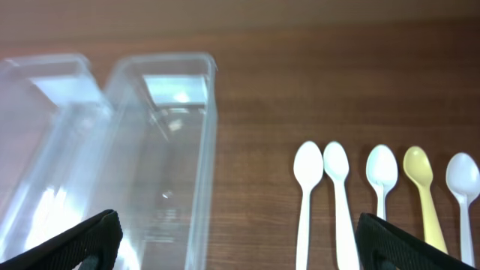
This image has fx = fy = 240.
The white table spoon near (382, 169) is out of line with the gripper, and to fix that it must be moved in the image to the left.
As seen in the photo, from the gripper the yellow plastic spoon near (417, 168) is off to the right.
